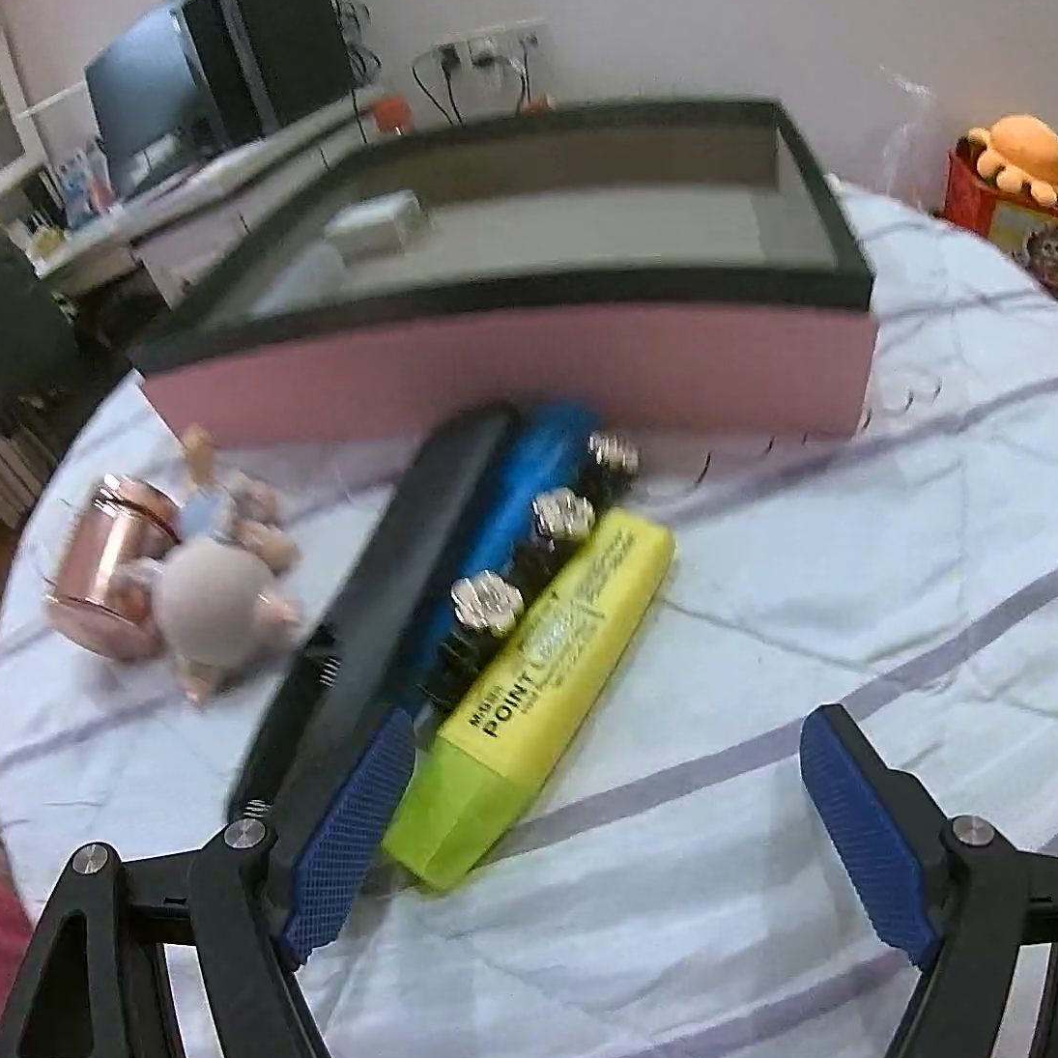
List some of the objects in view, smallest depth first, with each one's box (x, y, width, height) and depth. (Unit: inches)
yellow highlighter: [384, 508, 290, 383], 4.7 in
black hair clip: [419, 571, 107, 145], 5.2 in
small plush toy: [129, 535, 171, 169], 5.5 in
black hair clip: [507, 487, 89, 116], 5.9 in
small plush toy: [180, 425, 118, 150], 5.9 in
rose gold jar: [46, 475, 133, 185], 6.1 in
black hair clip: [572, 432, 68, 82], 6.5 in
blue pen: [402, 403, 197, 280], 6.7 in

